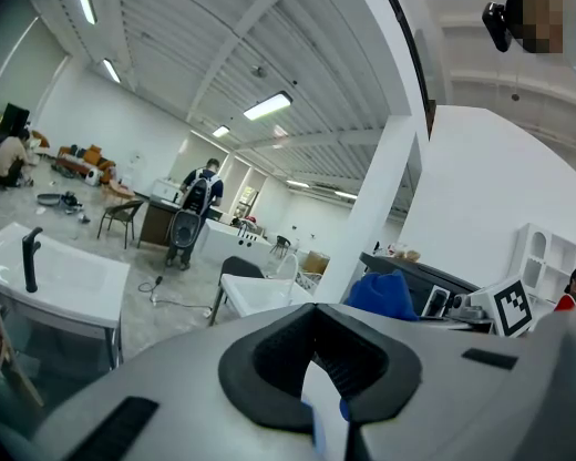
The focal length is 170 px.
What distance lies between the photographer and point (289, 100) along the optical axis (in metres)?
1.674

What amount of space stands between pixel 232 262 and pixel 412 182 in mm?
2786

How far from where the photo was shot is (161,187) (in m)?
4.117

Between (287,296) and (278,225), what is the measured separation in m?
4.381

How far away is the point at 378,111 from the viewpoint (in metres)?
1.540

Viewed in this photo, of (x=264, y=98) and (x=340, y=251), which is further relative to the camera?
(x=264, y=98)

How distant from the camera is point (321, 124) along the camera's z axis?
2.245m

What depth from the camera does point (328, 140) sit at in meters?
2.445

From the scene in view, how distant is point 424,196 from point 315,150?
2450 millimetres

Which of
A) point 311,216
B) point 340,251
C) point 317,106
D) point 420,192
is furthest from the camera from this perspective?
point 311,216

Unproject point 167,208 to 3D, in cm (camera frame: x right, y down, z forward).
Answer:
(-175.1, -29.2, 220.5)

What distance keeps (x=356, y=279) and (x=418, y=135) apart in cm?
165.8

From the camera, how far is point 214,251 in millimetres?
3048

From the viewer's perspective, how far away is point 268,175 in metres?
5.060

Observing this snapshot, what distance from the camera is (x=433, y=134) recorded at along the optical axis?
5.511ft

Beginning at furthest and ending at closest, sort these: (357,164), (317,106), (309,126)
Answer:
(357,164) > (309,126) > (317,106)

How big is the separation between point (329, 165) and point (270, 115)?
5.894ft

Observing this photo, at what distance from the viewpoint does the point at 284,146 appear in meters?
3.441

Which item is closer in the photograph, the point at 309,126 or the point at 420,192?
the point at 420,192

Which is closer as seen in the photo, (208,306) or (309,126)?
(208,306)

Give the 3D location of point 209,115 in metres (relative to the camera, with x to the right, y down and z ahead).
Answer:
(-2.123, -2.932, 3.700)

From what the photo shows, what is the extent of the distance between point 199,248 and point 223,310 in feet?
5.180

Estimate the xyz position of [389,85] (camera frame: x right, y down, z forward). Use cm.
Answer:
(79.7, -120.4, 94.1)
